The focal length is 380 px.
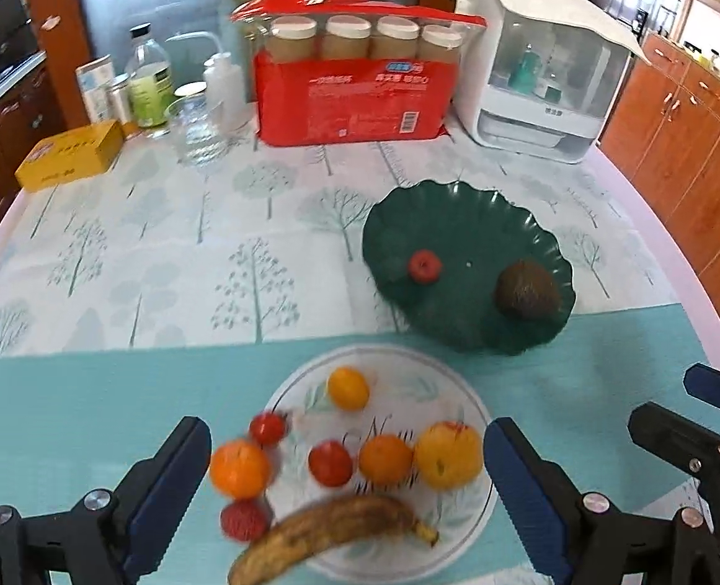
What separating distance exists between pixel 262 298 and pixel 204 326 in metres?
0.063

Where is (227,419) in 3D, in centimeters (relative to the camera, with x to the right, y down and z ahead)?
(-10.9, 10.3, 28.7)

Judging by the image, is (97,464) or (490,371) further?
(490,371)

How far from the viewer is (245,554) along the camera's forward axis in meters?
0.205

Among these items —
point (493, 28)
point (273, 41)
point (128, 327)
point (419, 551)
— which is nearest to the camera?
point (419, 551)

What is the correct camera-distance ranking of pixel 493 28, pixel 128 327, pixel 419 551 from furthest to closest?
pixel 493 28 > pixel 128 327 > pixel 419 551

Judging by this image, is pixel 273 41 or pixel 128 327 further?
pixel 273 41

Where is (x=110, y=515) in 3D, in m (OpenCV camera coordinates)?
(-0.054, 0.048, 0.059)

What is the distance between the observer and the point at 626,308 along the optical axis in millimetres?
405

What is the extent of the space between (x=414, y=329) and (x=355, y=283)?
77mm

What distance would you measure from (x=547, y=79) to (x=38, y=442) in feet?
2.615

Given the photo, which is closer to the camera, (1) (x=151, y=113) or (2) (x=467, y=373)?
(2) (x=467, y=373)

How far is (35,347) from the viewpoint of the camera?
0.973 ft

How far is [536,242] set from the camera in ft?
1.391

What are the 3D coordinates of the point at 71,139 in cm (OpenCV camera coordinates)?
(-47.1, -26.6, 46.1)

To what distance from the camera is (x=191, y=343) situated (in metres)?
0.325

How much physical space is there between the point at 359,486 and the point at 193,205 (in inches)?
14.72

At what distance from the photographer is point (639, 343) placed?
375mm

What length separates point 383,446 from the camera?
0.843 ft

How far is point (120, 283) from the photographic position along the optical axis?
356 mm

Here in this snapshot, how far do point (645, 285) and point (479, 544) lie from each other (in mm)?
426

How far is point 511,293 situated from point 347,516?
240 mm

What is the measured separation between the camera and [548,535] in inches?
2.55
